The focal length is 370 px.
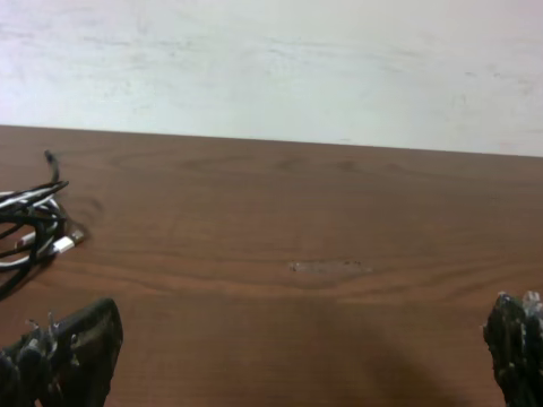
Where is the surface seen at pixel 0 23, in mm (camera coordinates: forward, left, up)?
(540, 380, 254)

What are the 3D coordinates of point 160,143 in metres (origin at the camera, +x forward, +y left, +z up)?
(0.614, 0.181, 0.099)

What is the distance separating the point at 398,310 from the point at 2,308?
334mm

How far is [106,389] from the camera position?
0.090 meters

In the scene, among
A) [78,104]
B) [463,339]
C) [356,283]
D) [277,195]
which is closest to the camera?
[463,339]

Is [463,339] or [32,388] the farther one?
[463,339]

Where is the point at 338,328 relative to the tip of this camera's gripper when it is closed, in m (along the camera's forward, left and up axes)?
(0.205, -0.049, -0.069)

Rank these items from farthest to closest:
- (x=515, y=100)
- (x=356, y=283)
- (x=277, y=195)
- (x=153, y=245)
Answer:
(x=515, y=100)
(x=277, y=195)
(x=153, y=245)
(x=356, y=283)

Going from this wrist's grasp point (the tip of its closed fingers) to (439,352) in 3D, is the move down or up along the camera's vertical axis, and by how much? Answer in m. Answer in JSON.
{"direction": "down", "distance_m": 0.083}

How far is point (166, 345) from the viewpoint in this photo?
0.942 ft

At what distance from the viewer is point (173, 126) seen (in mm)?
592

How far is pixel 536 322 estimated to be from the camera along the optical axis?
7.6 cm

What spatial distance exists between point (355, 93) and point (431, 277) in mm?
306

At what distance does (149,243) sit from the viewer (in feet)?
1.287

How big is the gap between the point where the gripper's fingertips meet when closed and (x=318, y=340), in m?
0.212

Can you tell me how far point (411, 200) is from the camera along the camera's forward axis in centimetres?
47.7

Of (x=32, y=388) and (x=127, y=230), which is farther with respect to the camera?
(x=127, y=230)

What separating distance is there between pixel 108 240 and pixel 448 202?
416mm

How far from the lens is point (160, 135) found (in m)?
0.635

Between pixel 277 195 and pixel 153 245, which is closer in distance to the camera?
pixel 153 245

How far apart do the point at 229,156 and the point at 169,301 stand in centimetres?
29.6

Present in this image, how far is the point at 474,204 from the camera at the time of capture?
1.547 ft

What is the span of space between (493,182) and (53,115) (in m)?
0.689

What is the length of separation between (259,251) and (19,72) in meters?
0.479

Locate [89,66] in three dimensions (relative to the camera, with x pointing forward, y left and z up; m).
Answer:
(0.557, 0.266, 0.203)

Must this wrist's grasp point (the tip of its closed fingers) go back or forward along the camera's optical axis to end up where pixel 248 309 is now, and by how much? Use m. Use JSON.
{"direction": "forward", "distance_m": 0.223}

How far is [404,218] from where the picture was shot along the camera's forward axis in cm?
44.0
